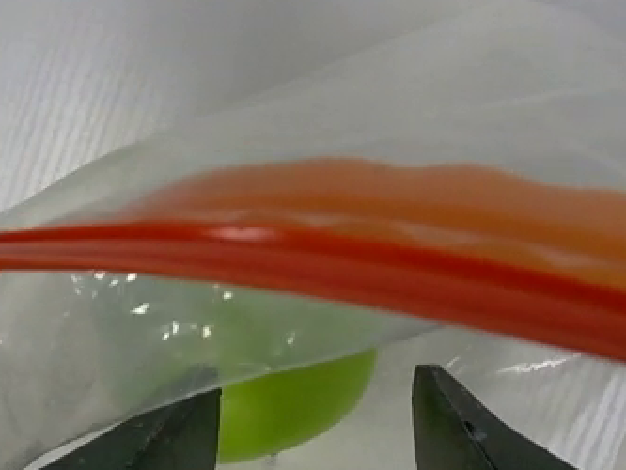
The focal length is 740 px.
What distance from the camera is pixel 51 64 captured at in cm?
26.4

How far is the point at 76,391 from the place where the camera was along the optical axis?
254 mm

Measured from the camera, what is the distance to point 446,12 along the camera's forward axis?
24.2cm

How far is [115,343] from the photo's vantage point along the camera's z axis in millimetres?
255

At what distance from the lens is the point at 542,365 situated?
239mm

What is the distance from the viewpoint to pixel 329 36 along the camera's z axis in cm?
24.8

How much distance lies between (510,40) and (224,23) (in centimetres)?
9.5

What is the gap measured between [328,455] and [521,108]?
13.4 cm

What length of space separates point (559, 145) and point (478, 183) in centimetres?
2.8

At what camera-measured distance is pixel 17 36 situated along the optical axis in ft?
0.871

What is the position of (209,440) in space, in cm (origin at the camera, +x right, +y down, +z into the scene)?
(-1.9, 3.8, 13.4)

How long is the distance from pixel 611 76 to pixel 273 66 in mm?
110

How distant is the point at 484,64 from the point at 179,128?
0.339 ft

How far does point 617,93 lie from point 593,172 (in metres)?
0.026

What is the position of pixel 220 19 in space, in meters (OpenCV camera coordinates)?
(-0.031, -0.072, 0.254)

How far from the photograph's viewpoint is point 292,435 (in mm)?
194

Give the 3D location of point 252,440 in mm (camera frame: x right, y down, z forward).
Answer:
(-16, 54, 190)

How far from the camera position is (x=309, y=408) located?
0.193 meters
